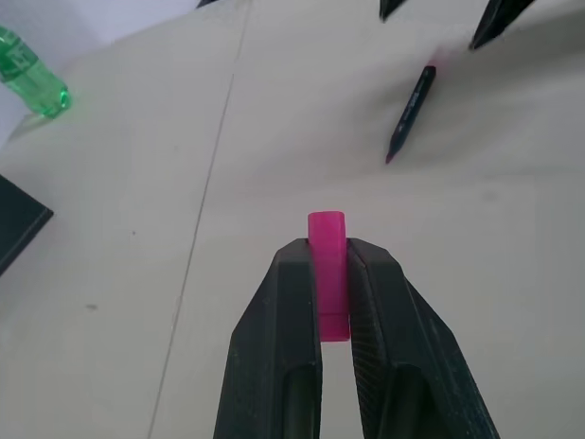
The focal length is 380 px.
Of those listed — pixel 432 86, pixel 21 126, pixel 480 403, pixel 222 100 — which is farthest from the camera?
pixel 21 126

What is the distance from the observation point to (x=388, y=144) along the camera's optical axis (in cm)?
27.5

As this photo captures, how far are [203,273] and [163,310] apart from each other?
39 mm

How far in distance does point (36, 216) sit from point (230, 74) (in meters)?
0.261

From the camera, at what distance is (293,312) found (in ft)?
0.219

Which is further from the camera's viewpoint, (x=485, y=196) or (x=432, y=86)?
(x=432, y=86)

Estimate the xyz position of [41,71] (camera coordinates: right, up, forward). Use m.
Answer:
(-0.349, 0.206, 0.513)

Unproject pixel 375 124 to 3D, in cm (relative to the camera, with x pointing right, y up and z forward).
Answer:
(6.5, 7.4, 29.2)

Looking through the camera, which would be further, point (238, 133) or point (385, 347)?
point (238, 133)

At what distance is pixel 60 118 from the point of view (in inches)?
21.67

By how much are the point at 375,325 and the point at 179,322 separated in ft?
0.727

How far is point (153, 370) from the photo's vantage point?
0.244 m

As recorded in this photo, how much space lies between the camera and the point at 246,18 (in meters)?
0.516

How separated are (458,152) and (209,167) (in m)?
0.212

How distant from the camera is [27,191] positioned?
0.454 m

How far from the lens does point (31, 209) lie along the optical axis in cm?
38.1

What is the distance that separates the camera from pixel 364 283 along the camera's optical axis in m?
0.074

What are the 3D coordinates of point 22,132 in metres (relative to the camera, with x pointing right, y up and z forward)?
(-0.416, 0.134, 0.568)

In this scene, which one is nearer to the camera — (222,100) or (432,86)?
(432,86)

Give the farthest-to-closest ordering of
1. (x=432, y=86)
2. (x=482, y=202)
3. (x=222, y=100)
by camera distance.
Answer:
(x=222, y=100)
(x=432, y=86)
(x=482, y=202)

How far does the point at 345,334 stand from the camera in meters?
0.087

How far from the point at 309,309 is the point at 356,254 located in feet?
0.076
